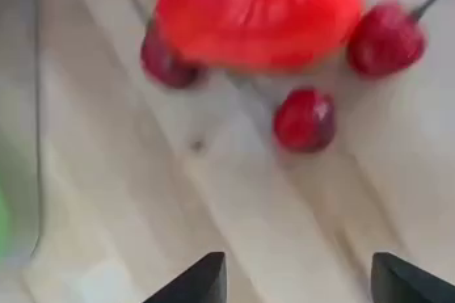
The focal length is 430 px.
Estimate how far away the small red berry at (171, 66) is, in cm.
14.1
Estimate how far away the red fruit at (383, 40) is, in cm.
12.3
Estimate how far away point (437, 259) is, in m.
0.16
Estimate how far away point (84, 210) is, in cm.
17.6
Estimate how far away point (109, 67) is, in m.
0.16
